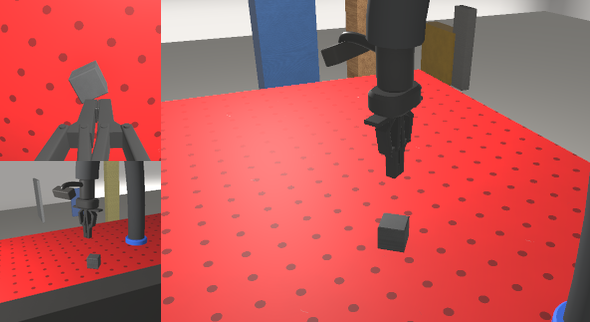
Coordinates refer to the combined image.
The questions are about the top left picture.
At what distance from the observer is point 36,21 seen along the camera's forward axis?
24.5 cm

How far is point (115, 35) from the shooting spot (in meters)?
0.24

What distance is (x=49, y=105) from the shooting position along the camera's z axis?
0.954 feet

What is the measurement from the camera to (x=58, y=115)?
296mm

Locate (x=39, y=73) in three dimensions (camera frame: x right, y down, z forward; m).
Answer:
(-0.063, -0.011, 0.272)

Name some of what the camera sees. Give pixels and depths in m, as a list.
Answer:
- block (88,81): 0.228 m

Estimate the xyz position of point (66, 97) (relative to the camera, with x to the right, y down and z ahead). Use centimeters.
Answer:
(-2.2, 2.6, 28.2)

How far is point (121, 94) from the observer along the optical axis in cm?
27.2

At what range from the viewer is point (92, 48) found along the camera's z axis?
25.2 centimetres

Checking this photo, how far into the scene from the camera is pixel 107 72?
0.859ft

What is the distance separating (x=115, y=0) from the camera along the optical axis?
0.23 meters
